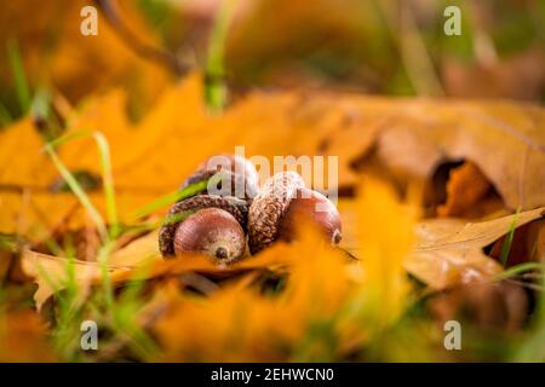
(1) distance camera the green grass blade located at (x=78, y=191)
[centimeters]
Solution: 33.0
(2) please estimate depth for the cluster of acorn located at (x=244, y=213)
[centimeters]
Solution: 30.3
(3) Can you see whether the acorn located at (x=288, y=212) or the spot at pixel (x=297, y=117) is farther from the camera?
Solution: spot at pixel (x=297, y=117)
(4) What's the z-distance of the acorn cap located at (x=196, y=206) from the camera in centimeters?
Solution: 29.9
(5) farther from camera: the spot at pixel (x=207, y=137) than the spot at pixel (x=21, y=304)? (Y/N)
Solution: Y.
